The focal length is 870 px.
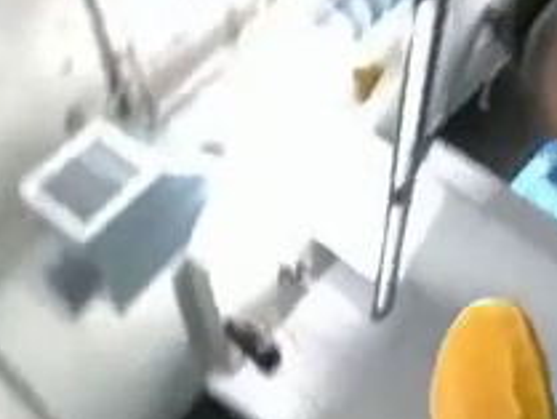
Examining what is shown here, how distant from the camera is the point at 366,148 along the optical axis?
3.91 metres

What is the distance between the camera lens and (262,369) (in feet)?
14.86

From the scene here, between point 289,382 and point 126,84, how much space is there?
215.8 centimetres

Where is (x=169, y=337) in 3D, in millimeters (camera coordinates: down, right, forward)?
(578, -475, 3935)

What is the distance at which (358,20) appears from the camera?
327.3 centimetres

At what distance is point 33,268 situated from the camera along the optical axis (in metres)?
3.02

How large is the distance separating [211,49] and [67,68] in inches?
20.92

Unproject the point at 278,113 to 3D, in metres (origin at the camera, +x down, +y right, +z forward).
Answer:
(-0.362, 0.015, 3.457)

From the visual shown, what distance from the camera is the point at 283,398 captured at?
14.627 ft

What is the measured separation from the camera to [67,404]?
3.62m

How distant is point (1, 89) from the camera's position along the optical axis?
250.0 centimetres

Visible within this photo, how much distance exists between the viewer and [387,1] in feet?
10.81

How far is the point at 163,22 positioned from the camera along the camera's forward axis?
2.76 metres

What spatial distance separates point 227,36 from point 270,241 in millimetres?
1238

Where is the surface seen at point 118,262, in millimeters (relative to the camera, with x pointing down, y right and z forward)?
(183, -511, 2950)
